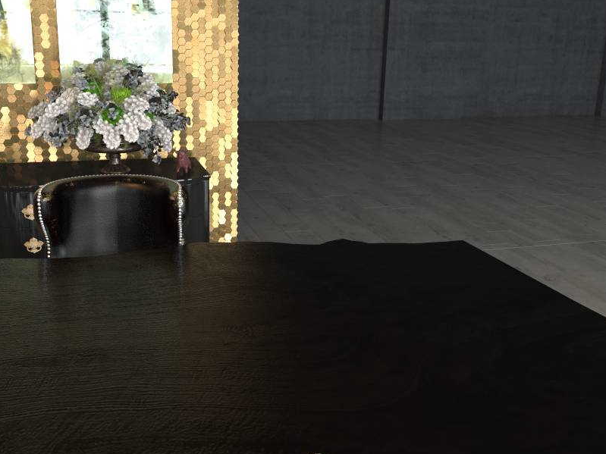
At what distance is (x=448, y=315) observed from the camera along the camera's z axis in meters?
1.71

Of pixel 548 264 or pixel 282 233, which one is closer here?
pixel 548 264

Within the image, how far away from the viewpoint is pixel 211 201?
4772 mm

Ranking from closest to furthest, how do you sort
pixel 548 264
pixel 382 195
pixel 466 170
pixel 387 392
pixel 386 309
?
pixel 387 392 → pixel 386 309 → pixel 548 264 → pixel 382 195 → pixel 466 170

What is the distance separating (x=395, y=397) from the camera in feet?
4.35

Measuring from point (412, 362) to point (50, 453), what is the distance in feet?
2.46

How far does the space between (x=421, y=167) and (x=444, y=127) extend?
3597mm

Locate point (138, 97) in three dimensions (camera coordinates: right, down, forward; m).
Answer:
(-0.93, -0.73, 3.76)

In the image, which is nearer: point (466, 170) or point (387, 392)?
point (387, 392)

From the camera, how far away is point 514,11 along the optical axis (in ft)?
41.4

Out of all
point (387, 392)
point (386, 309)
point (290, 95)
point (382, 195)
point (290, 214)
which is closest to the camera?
point (387, 392)

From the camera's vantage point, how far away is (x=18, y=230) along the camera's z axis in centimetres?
371

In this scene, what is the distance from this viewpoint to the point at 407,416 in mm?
1264

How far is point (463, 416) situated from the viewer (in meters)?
1.27

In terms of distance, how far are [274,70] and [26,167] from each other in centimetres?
787

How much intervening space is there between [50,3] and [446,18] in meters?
9.29

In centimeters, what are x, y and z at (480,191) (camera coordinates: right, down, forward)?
(184, -37, 706)

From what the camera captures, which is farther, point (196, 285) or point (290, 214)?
point (290, 214)

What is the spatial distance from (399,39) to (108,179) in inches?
408

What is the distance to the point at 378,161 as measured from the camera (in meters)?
8.44

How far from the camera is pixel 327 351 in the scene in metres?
1.50

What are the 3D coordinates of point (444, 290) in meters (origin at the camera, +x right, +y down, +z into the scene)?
(0.39, 0.17, 1.87)

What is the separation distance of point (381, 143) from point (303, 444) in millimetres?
8816
